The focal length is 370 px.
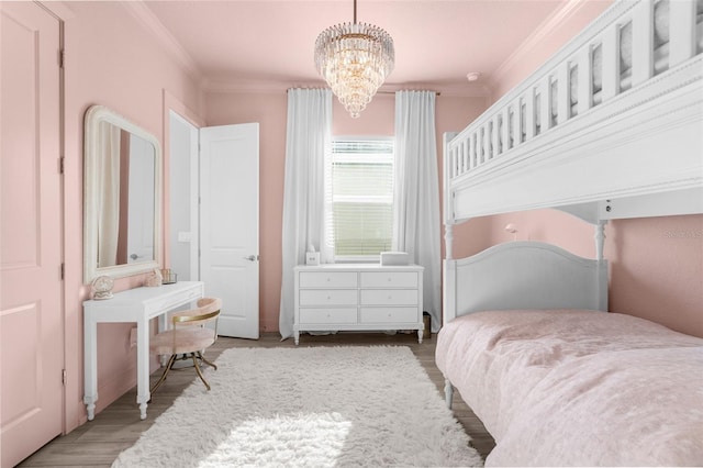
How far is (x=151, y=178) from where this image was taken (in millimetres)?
3129

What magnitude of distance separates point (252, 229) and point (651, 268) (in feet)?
11.5

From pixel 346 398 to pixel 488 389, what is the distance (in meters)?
1.19

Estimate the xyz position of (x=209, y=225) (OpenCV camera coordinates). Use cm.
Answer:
(-161, -9, 419)

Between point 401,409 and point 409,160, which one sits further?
point 409,160

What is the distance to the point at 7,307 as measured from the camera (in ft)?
5.93

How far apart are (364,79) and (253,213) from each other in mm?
2210

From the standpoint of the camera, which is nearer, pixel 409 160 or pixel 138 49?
pixel 138 49

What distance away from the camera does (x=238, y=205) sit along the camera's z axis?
4.16 meters

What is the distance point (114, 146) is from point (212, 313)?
138 centimetres

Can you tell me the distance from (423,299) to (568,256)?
202 centimetres

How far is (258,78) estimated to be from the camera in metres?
4.25

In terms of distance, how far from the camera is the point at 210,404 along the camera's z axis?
8.18 feet

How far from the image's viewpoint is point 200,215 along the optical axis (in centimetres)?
421

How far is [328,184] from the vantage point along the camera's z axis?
4.36m

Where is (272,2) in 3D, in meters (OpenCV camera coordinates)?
(-0.61, -1.79, 2.86)

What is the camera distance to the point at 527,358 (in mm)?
1561

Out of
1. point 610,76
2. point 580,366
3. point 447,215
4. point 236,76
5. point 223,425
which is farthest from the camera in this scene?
point 236,76

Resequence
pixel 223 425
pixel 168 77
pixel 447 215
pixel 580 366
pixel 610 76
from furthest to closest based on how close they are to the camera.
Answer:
pixel 168 77, pixel 447 215, pixel 223 425, pixel 580 366, pixel 610 76

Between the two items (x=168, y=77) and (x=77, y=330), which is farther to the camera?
(x=168, y=77)

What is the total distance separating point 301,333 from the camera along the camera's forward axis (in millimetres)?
4285

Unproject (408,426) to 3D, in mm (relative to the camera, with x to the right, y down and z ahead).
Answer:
(334, 1138, 2180)

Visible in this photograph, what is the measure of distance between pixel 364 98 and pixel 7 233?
2135 mm
